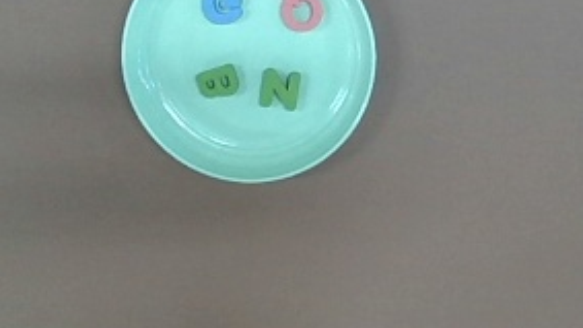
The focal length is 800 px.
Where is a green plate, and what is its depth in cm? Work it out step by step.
Position in the image: (248, 38)
Edge pixels: (122, 57), (375, 57)
Apparent size = 375 - 122 = 253 px
Actual size ~ 19.8 cm
Depth = focal length * actual size / apparent size = 800 * 19.8 / 253 = 62.6 cm
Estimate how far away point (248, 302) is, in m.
0.682
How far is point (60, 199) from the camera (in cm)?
67.0
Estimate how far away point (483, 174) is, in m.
0.660
